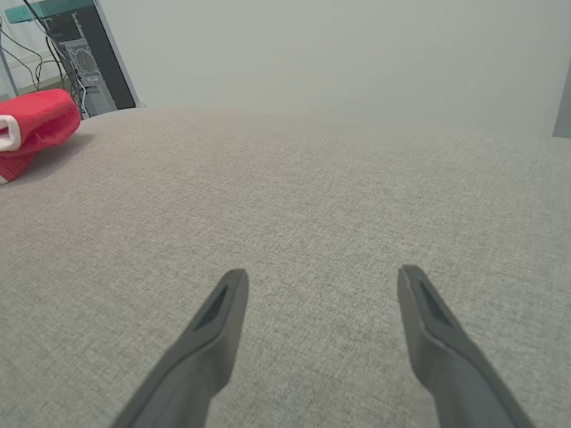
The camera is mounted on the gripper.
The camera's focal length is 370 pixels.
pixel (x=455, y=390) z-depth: 6.9 cm
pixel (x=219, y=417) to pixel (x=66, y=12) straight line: 148.3 cm
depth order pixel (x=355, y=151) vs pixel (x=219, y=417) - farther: pixel (x=355, y=151)
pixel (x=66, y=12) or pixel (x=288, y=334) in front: pixel (x=288, y=334)
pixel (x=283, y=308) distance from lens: 15.3 cm
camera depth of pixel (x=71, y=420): 13.4 cm
